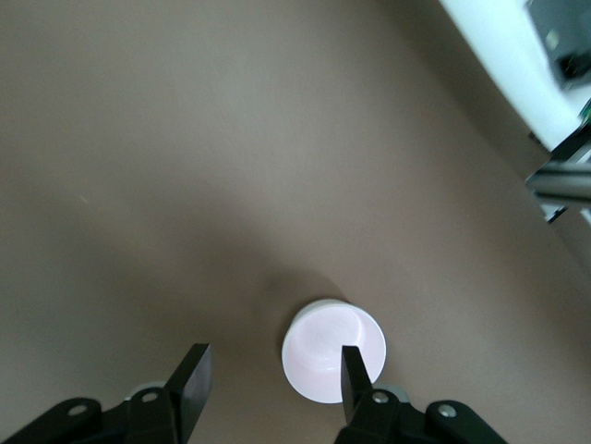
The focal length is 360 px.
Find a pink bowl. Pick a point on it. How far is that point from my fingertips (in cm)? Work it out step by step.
Where the fingertips would meet: at (275, 361), depth ≈ 16.4 cm
Pink bowl: at (332, 350), depth ≈ 44.0 cm
Ahead = object depth - fingertip depth = 44.0 - 16.4 = 27.6 cm
Right of the fingertips ≈ 5.3 cm
Down from the fingertips ≈ 9.0 cm
Total distance = √(ahead² + right² + down²) = √(27.6² + 5.3² + 9.0²) = 29.5 cm
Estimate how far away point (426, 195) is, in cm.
43.0
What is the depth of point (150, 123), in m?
0.379
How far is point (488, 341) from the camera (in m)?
0.481
